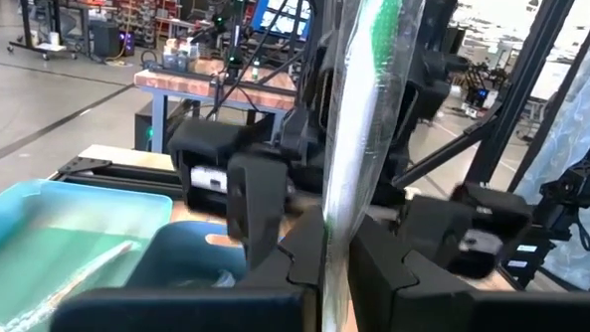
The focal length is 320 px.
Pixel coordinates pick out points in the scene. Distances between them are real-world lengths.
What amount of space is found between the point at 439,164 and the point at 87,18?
6048 mm

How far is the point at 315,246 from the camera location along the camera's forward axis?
7.6 centimetres

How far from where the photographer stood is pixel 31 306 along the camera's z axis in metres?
0.33

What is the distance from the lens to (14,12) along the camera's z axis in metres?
5.15

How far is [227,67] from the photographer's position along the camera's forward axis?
1680 mm

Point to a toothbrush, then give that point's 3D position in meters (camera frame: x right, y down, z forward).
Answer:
[359, 99], at (0.016, -0.016, 0.079)

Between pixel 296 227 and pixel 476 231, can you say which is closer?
pixel 296 227

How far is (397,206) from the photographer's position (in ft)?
0.57

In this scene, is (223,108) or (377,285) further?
(223,108)

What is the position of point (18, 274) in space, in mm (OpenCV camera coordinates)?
(-304, 120, 357)

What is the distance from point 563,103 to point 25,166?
3.68m

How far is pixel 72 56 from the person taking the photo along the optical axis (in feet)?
17.50

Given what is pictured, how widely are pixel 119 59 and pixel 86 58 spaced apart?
50.6 centimetres

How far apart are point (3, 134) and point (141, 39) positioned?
3.31 m

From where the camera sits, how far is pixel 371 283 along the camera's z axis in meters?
0.08

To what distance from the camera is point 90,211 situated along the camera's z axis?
1.452 ft

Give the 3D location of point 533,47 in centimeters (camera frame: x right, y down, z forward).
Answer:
(39.7, -19.8, 52.3)

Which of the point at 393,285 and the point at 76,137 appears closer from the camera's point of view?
the point at 393,285
